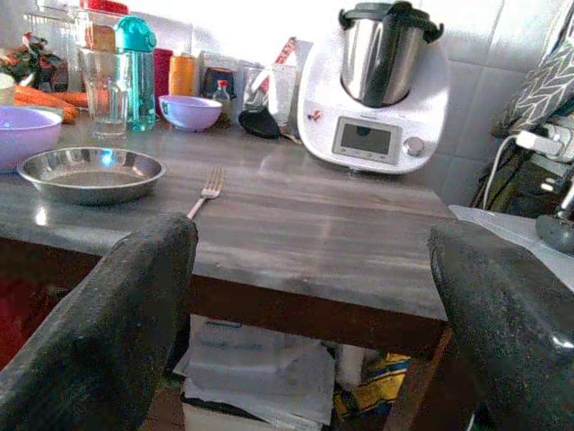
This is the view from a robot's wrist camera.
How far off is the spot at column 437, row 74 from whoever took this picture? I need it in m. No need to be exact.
0.72 m

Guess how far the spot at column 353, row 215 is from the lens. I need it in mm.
484 mm

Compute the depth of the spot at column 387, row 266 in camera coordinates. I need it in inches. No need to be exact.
15 in

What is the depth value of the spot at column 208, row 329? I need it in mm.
878 mm

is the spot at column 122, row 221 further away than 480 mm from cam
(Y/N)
N

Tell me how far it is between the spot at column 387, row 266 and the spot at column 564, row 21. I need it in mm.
823 mm

